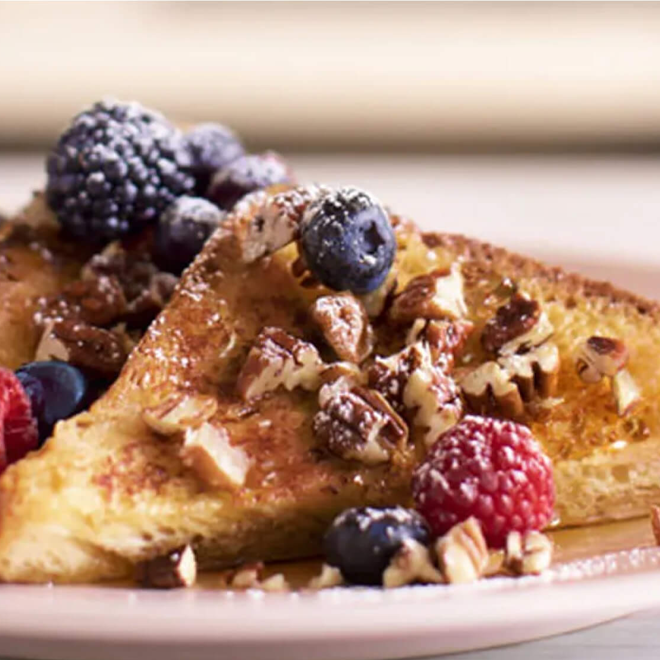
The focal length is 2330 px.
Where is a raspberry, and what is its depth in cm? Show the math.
Pixel: (486, 480)
Edge pixels: (415, 474), (554, 486)
Size in the image = √((554 - 415)² + (486 - 474)²) = 140 px
Physical size ≈ 1.9 cm
Distance = focal length · physical size / size in the image = 2330 · 1.9 / 140 = 31.6 cm
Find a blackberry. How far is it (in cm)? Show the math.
Pixel: (116, 171)
Edge pixels: (58, 221), (172, 124)
Size in the image = √((172 - 58)² + (221 - 124)²) = 150 px
Physical size ≈ 2.4 cm
Distance = focal length · physical size / size in the image = 2330 · 2.4 / 150 = 37.3 cm
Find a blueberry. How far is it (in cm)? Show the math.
Pixel: (371, 540)
Edge pixels: (326, 561), (422, 518)
Size in the image = √((422 - 326)² + (561 - 518)²) = 105 px
Physical size ≈ 1.4 cm
Distance = focal length · physical size / size in the image = 2330 · 1.4 / 105 = 31.1 cm
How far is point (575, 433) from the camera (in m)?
0.345
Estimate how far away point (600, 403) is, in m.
0.351
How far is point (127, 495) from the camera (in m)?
0.319
